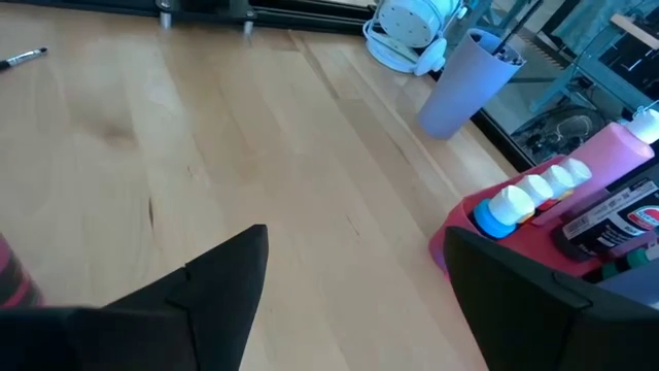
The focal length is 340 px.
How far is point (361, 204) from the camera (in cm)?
34.2
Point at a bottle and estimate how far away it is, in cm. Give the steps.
Pixel: (616, 149)
Opposite edges: (581, 146), (606, 185)
Size in the image = sqrt((606 - 581)^2 + (185 - 146)^2) = 46 px
Physical size: about 4.8 cm
Depth = focal length * physical size / size in the image = 340 * 4.8 / 46 = 35.5 cm
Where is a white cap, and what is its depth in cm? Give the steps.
Pixel: (511, 206)
Opposite edges: (493, 216), (526, 194)
Size in the image = sqrt((526 - 493)^2 + (216 - 194)^2) = 40 px
Physical size: about 3.2 cm
Depth = focal length * physical size / size in the image = 340 * 3.2 / 40 = 27.2 cm
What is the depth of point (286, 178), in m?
0.329
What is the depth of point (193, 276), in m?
0.070
